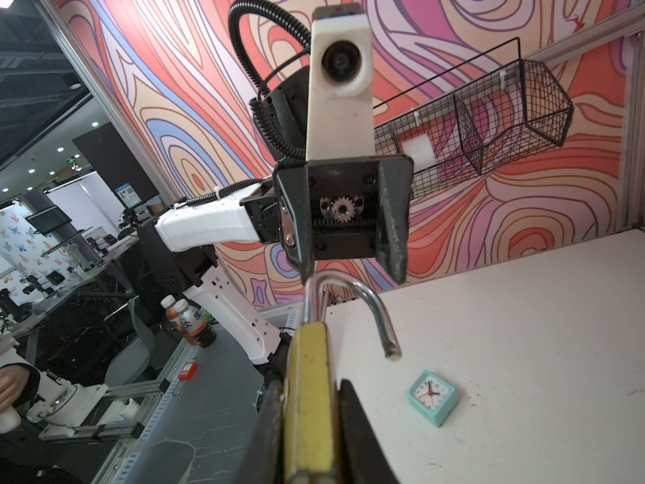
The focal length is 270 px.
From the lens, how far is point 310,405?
0.223 feet

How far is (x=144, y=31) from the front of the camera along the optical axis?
1.849 ft

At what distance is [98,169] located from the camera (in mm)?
767

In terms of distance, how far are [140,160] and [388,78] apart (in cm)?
63.9

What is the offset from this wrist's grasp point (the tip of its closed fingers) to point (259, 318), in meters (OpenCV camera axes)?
(-0.115, 0.085, 0.414)

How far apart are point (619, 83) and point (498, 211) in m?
0.281

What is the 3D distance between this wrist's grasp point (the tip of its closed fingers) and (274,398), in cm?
2.0

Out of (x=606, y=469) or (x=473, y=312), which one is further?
(x=473, y=312)

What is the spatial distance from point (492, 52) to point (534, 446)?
2.007 ft

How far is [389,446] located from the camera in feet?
1.501

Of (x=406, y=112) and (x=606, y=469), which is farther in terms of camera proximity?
(x=406, y=112)

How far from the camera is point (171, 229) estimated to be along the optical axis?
0.368 metres

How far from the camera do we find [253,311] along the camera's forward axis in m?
0.505

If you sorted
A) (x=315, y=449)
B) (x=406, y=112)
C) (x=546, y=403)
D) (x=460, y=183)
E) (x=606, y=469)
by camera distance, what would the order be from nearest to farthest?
(x=315, y=449) < (x=606, y=469) < (x=546, y=403) < (x=406, y=112) < (x=460, y=183)

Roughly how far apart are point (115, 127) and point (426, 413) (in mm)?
894

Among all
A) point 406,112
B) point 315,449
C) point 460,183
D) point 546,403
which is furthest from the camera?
point 460,183

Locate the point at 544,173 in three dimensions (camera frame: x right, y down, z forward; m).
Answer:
(0.489, -0.141, 0.629)

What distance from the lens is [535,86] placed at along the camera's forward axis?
0.504 metres

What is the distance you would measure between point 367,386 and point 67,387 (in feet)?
3.023

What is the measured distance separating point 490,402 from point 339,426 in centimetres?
50.9

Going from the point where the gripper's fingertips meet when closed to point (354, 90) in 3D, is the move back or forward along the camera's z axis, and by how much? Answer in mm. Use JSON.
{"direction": "forward", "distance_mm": 65}

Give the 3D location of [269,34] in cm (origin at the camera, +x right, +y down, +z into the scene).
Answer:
(-11.0, -39.7, 54.9)

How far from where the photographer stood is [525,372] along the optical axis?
18.44 inches

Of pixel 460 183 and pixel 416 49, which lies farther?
pixel 460 183

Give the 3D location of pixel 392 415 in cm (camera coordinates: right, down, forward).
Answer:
(12.4, 29.1, 49.4)

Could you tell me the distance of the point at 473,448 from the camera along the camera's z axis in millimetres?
416

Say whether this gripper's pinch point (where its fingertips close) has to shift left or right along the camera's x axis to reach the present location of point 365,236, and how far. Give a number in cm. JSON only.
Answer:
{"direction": "right", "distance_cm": 3.7}
